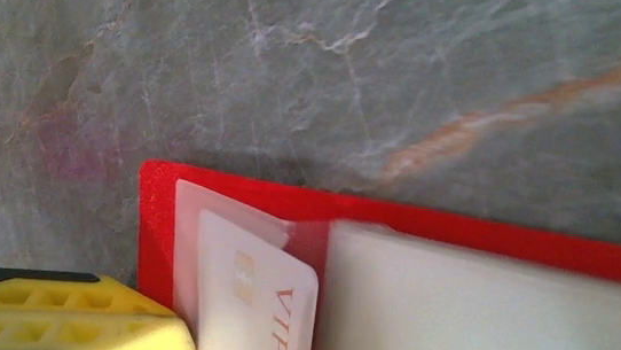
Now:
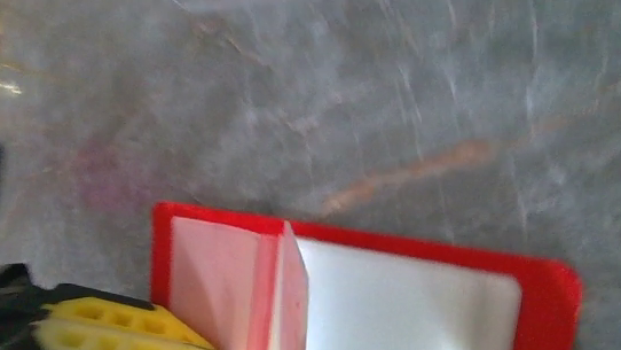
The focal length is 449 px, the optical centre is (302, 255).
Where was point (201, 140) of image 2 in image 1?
[185, 82]
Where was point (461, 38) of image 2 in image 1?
out of view
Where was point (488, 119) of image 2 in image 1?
out of view
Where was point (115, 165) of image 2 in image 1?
[73, 127]
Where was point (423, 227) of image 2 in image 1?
[569, 194]
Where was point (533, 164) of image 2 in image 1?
out of view
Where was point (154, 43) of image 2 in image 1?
out of view
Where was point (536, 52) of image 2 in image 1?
out of view
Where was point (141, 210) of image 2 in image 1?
[114, 185]
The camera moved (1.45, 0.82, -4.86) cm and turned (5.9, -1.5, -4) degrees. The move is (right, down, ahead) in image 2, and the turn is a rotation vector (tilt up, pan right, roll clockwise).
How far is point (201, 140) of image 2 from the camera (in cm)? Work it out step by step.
In image 1: (185, 82)
Lens distortion: small
With the camera's turn undone = (185, 82) rotated by (-5.9, 1.5, 4) degrees = (211, 127)
Disparity in y = 127 − 140 = -13 px
Pixels from centre = 127 − 255 = -128 px
Depth = (focal length × move down − pixels from centre × move ahead) / disparity = (449 × 0.82 − (-128) × (-4.86)) / (-13) = (368.18 − 622.08) / (-13) = -253.9 / (-13) = 19.5 cm
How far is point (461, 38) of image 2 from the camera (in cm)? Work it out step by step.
In image 1: out of view, so can't triangulate
Estimated depth ≈ 11.7 cm
